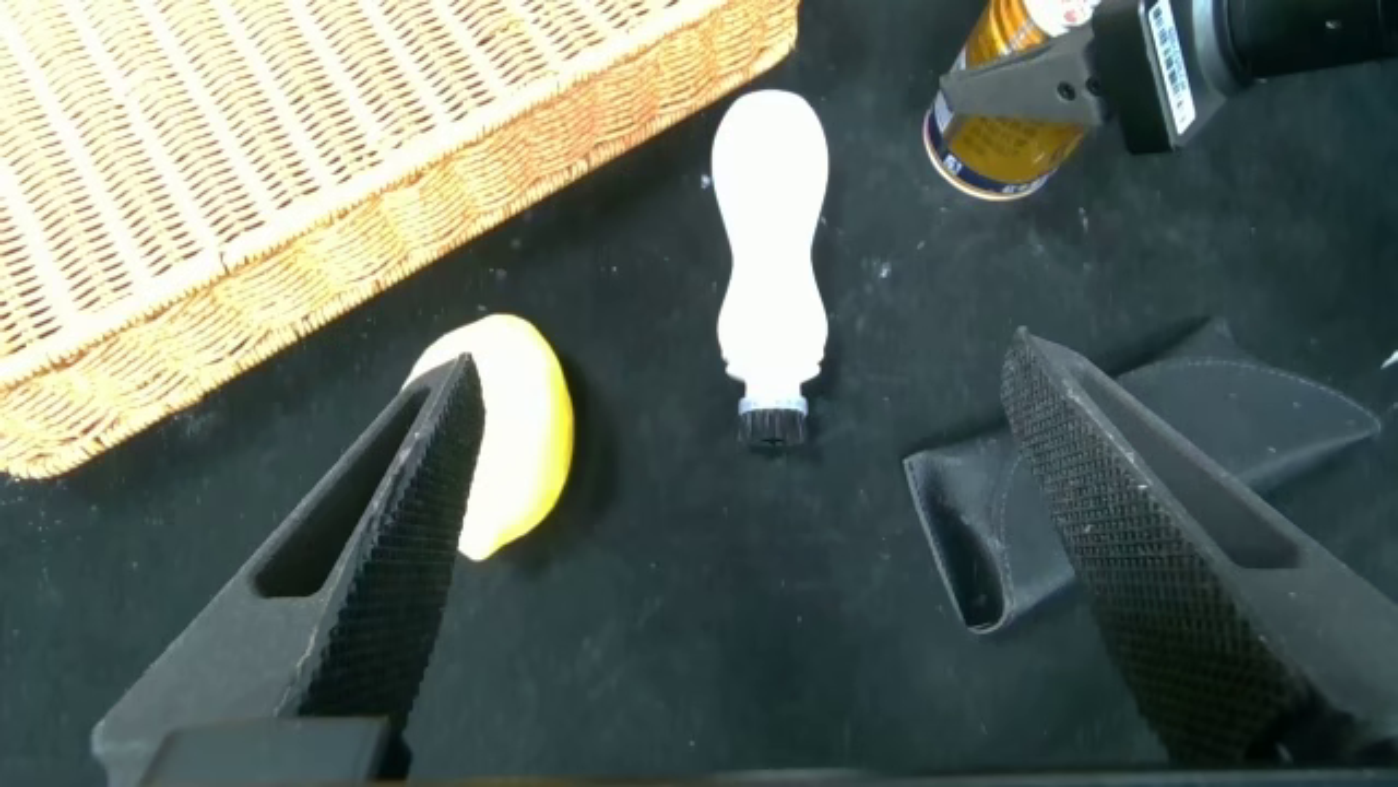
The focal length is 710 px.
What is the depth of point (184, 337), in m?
0.257
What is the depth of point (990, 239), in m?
0.324
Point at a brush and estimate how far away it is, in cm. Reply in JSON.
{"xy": [767, 241], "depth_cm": 28.9}
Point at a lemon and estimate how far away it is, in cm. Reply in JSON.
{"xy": [520, 433], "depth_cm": 24.4}
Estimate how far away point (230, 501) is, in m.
0.282
